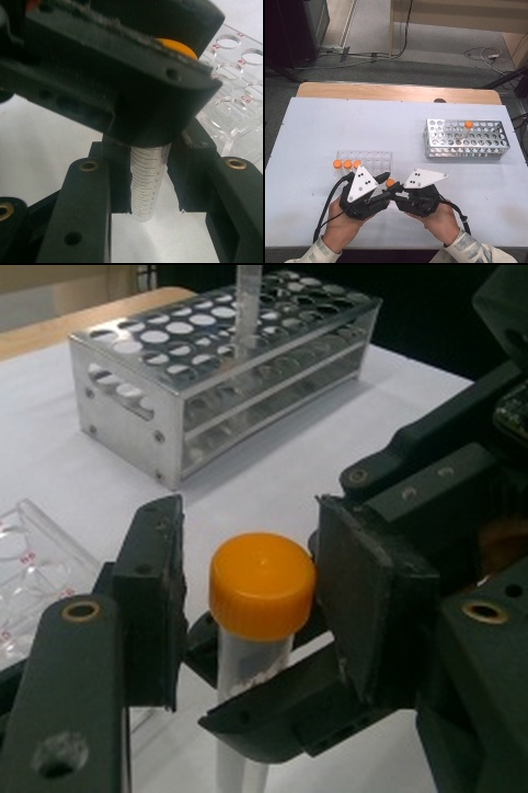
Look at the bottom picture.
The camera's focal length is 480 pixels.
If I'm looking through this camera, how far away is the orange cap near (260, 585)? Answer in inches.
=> 3.7 in
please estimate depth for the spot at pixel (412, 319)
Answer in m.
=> 0.995 m
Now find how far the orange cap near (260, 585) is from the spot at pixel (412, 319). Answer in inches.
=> 40.9 in
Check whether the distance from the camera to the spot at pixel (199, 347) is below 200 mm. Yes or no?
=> no
